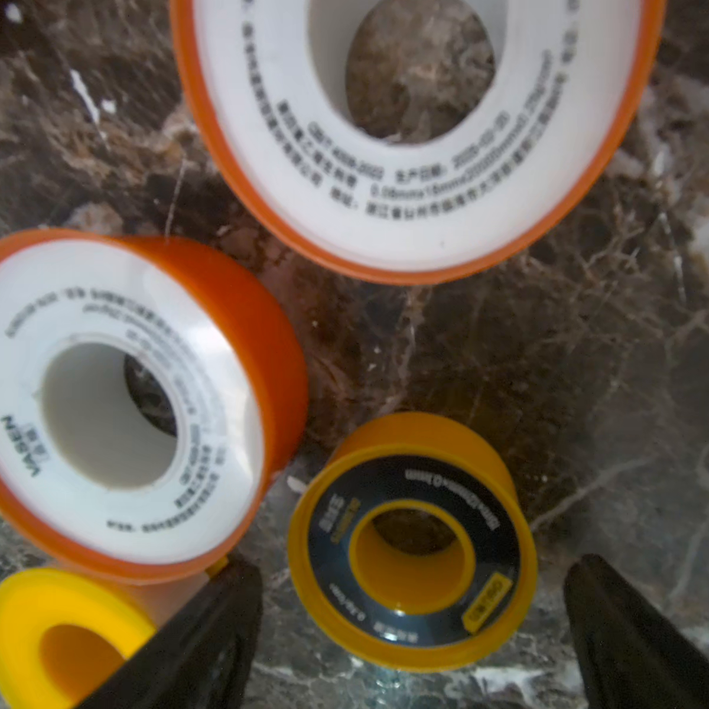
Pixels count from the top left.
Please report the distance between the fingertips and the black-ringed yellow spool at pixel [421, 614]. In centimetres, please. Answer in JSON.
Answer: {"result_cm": 0.8}
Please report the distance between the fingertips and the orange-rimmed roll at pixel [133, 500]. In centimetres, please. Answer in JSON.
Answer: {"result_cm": 6.6}
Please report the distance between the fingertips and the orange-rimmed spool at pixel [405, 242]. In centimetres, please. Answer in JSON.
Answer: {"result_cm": 7.3}
